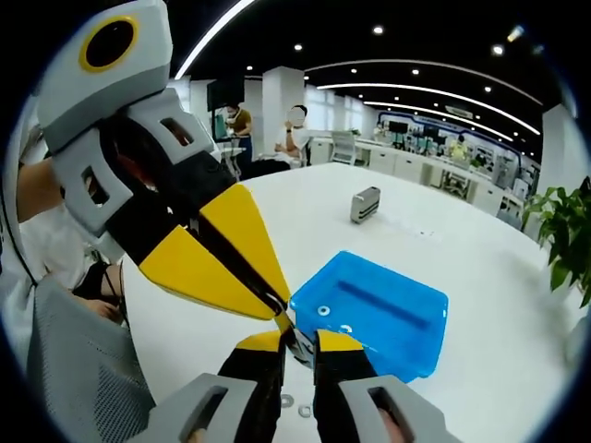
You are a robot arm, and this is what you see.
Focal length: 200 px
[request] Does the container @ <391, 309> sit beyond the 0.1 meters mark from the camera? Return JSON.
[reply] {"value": true}
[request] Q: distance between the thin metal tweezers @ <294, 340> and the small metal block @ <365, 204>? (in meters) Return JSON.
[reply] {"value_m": 0.40}
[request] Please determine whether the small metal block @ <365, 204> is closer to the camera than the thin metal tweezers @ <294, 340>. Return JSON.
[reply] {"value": false}
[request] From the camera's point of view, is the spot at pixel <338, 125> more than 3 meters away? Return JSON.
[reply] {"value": true}
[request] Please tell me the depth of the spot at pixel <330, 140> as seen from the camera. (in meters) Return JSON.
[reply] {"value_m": 2.81}
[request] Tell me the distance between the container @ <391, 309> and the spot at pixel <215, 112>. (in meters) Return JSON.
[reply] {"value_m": 2.08}
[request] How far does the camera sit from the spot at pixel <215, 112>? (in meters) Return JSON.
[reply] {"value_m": 1.53}
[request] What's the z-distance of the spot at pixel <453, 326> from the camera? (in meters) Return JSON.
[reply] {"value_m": 0.19}
